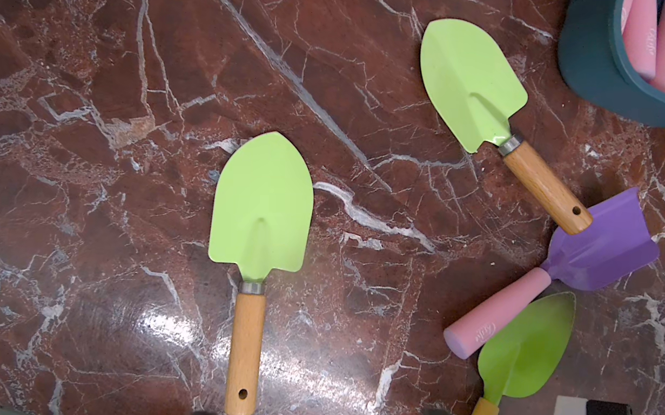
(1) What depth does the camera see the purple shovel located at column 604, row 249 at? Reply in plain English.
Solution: From the viewpoint of this photo, the purple shovel located at column 604, row 249 is 33.0 centimeters away.
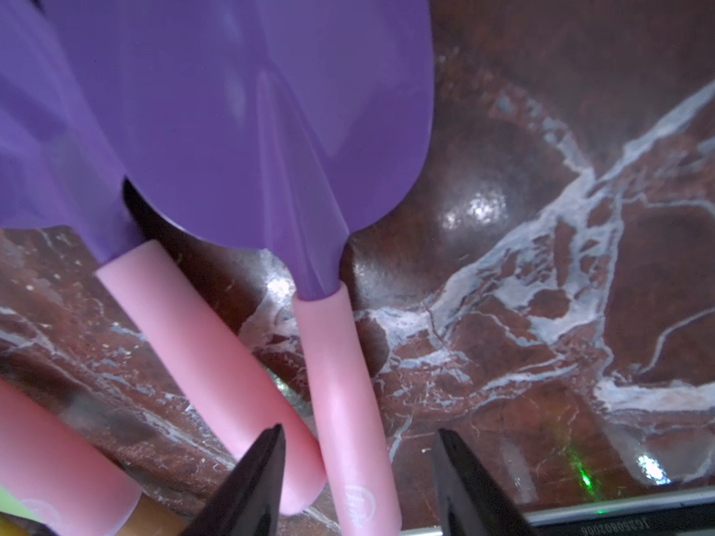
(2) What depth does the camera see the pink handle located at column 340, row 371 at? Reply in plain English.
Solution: From the viewpoint of this photo, the pink handle located at column 340, row 371 is 9.4 centimeters away.
